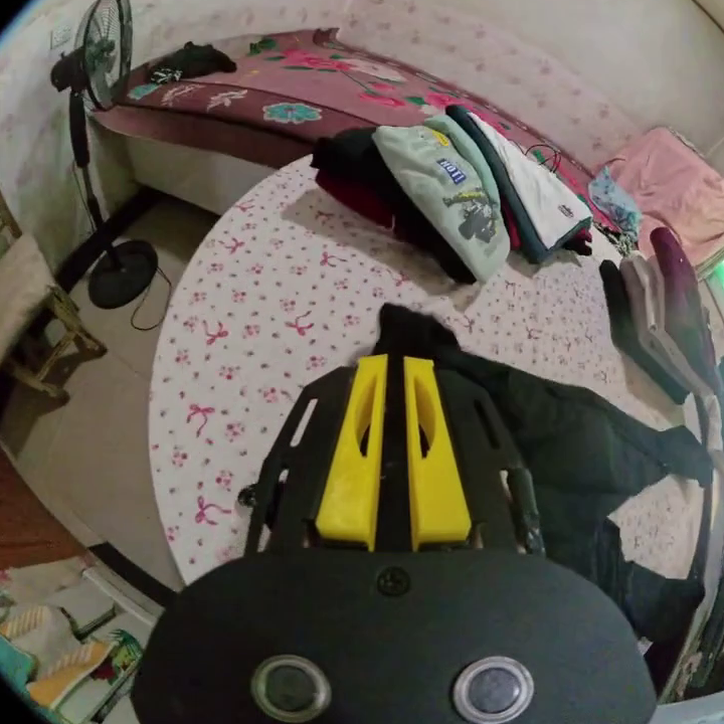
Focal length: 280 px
Find the distance between the spot at pixel x=493, y=255 and the camera.
Answer: 32.7 cm.
Estimate the depth separation of the spot at pixel x=173, y=255 relative to the spot at pixel x=289, y=124.
Answer: 51.9 cm.
Tell me whether the spot at pixel x=447, y=205 is closer to the camera than the spot at pixel x=238, y=527. Reply YES or NO.
Answer: NO.
